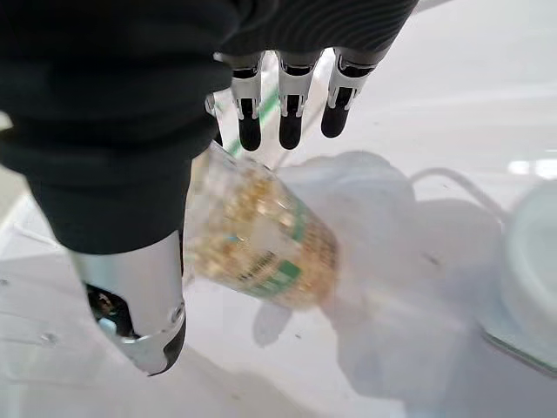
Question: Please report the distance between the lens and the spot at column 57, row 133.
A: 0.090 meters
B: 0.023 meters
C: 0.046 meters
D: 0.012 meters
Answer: C

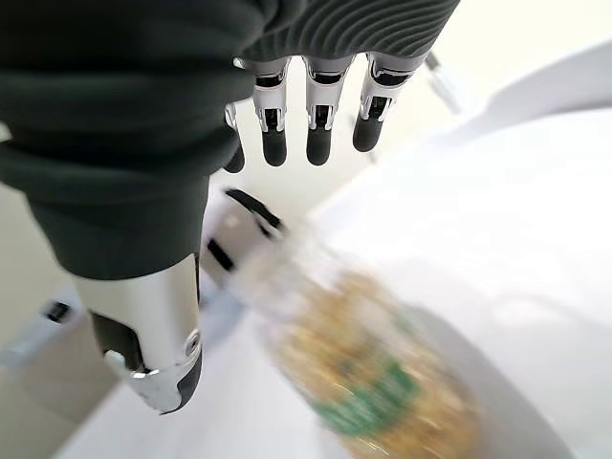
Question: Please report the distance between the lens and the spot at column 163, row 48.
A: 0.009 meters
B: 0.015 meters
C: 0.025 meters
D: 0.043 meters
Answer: D

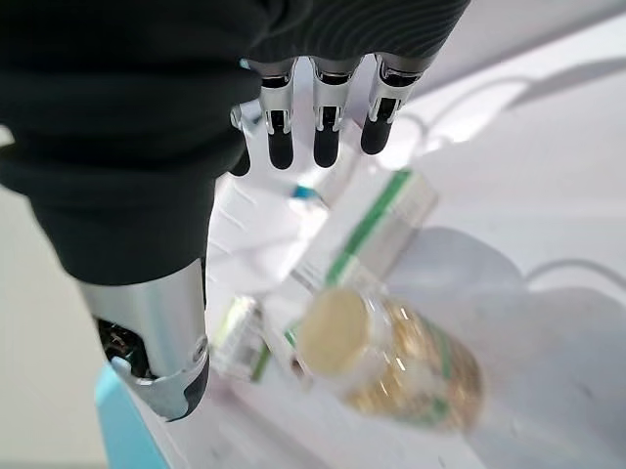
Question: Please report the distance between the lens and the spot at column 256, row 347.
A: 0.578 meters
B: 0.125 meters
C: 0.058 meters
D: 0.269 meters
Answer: D

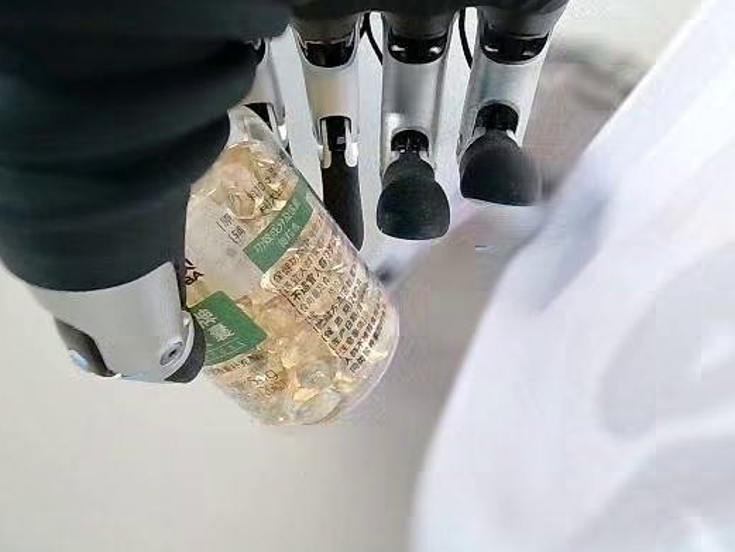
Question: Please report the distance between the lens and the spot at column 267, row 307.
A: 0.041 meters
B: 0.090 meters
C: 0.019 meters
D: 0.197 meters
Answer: B

